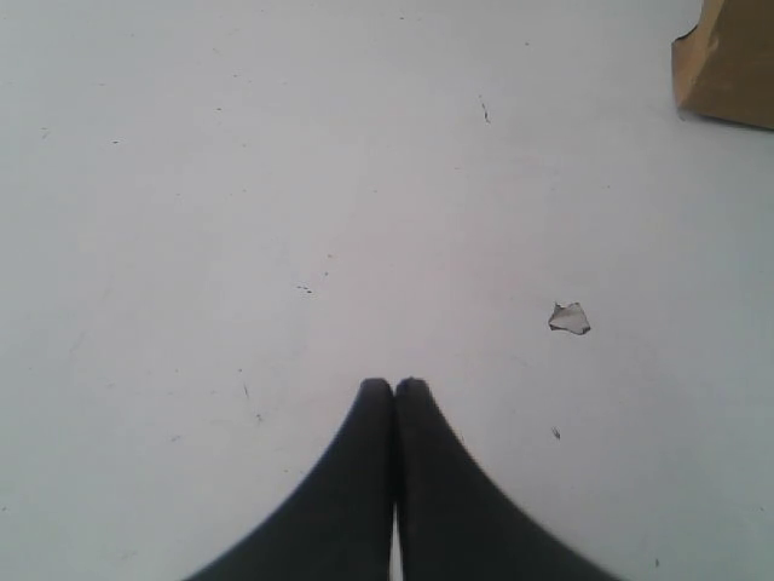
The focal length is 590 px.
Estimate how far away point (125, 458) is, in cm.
25.2
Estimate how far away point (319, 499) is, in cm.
7.6
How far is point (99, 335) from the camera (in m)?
0.302
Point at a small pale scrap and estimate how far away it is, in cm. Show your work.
Location: (569, 317)
Opposite edges: (549, 318), (587, 318)
Size in pixels = 587 - 549 = 38 px
True size ~ 1.9 cm
Depth = focal length * true size / size in pixels = 590 * 1.9 / 38 = 29.5 cm
